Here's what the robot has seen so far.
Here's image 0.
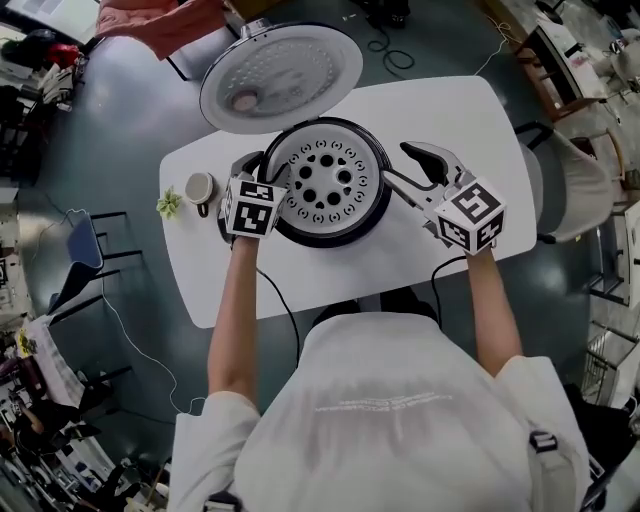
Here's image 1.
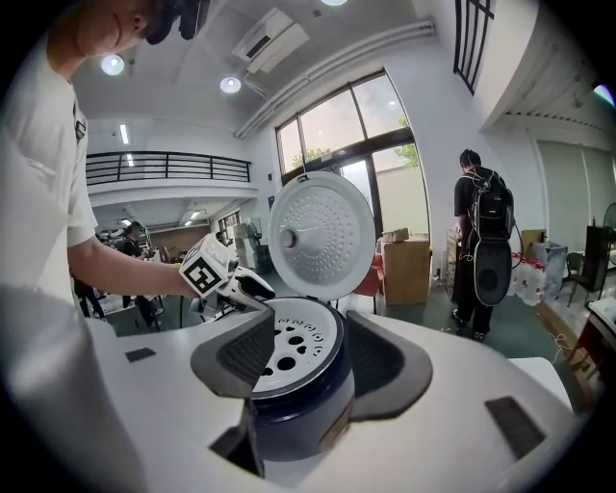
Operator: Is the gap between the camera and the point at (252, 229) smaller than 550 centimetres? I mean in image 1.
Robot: yep
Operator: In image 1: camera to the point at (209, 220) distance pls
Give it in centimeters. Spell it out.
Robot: six hundred twenty-one centimetres
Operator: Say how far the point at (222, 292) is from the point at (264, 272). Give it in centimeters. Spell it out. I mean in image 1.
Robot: four hundred seven centimetres
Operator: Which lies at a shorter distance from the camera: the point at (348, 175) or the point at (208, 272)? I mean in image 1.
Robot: the point at (208, 272)
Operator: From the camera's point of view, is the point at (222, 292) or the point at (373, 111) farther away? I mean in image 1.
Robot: the point at (373, 111)
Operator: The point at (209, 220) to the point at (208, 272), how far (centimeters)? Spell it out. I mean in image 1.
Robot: seven hundred sixty-five centimetres
